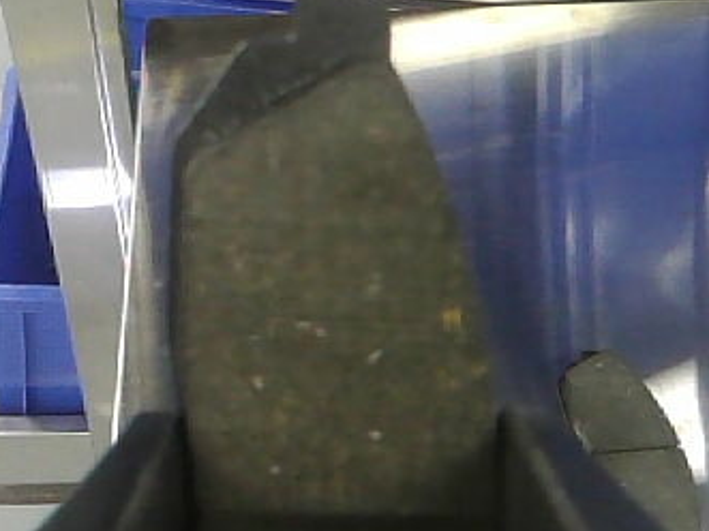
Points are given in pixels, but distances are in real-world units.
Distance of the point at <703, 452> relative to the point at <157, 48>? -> About 36.9 centimeters.
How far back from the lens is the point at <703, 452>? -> About 39.1 centimeters.
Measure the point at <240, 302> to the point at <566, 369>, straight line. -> About 32.5 centimeters.
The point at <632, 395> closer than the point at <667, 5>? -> Yes.
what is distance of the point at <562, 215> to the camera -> About 49.5 centimeters.
